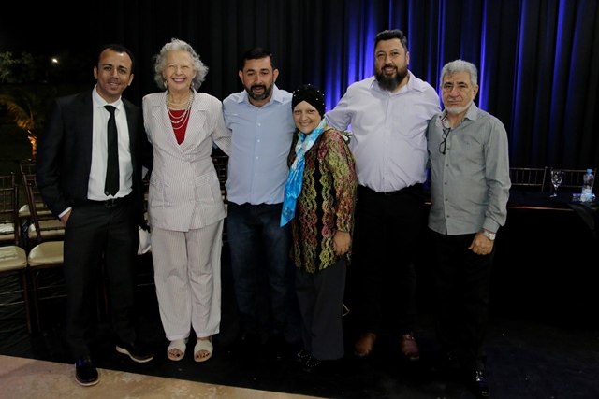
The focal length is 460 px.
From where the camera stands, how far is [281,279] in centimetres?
251

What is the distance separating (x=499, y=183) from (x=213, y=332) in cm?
170

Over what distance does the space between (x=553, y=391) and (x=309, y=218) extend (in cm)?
145

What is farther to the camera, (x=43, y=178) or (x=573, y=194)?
(x=573, y=194)

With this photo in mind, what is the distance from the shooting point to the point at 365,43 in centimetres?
691

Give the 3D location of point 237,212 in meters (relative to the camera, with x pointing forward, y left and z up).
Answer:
(2.46, 0.33, -0.07)

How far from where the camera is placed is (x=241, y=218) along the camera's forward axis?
2.45 m

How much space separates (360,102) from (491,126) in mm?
691

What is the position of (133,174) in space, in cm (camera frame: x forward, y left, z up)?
(236, 85, 13)

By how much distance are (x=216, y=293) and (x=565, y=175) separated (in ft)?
17.2

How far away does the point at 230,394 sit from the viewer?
219 centimetres

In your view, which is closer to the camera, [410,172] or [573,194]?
[410,172]

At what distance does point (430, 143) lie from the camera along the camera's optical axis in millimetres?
2361

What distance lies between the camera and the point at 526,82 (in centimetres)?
622

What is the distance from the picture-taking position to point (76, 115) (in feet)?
7.18

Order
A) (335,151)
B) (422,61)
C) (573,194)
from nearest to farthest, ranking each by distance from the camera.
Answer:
(335,151), (573,194), (422,61)

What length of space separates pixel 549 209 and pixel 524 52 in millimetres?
4017

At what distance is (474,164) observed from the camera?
2160mm

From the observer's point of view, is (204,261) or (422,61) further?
(422,61)

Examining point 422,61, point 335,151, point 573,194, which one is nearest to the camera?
point 335,151

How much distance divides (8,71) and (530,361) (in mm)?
9280

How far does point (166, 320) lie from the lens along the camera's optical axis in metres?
2.54

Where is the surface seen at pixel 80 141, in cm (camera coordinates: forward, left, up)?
(219, 105, 28)
